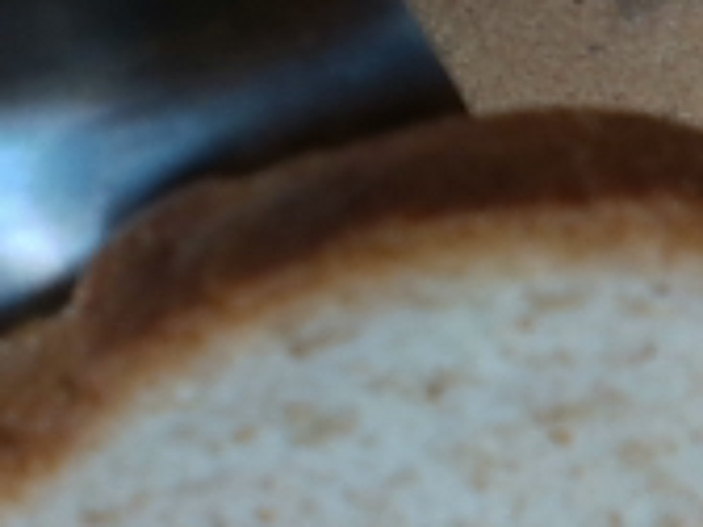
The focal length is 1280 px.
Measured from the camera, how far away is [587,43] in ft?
0.931

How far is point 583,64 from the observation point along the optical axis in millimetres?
286

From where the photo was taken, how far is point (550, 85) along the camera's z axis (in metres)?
0.287

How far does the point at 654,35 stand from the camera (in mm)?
286

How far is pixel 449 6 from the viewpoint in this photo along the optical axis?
27.5 cm

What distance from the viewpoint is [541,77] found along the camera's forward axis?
0.938 ft

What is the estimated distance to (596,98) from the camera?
290 mm
